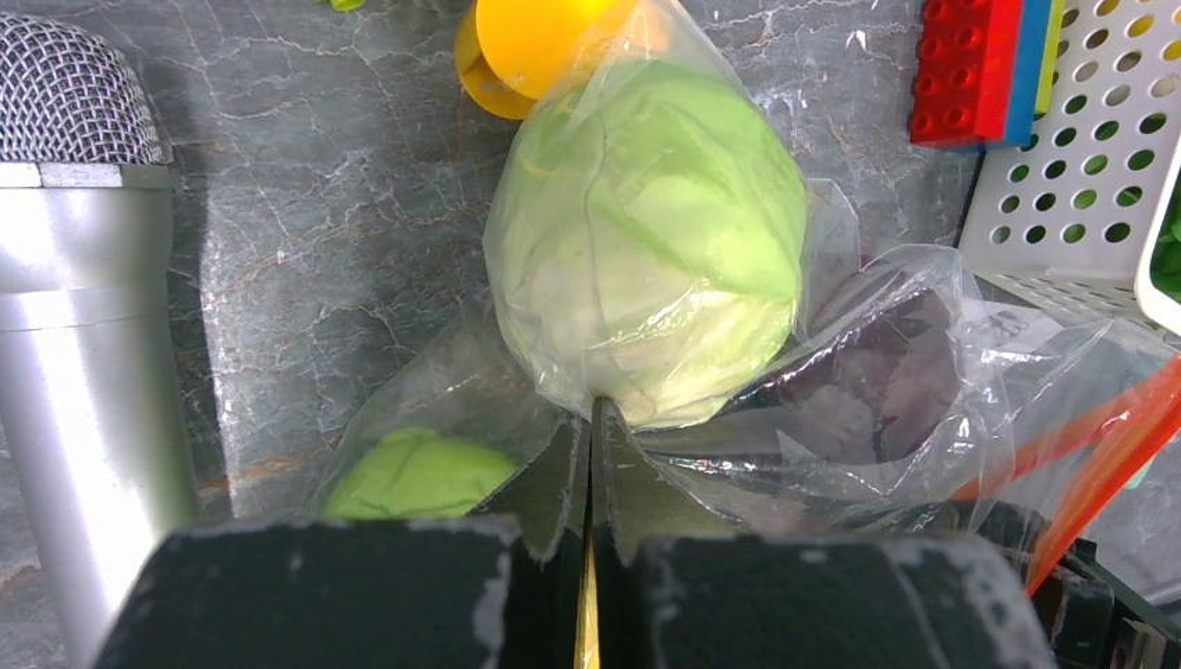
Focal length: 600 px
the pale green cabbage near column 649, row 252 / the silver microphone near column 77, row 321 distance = 13 cm
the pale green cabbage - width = 8 cm
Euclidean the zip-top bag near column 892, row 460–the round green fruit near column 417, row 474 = 19 cm
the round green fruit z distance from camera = 17 cm
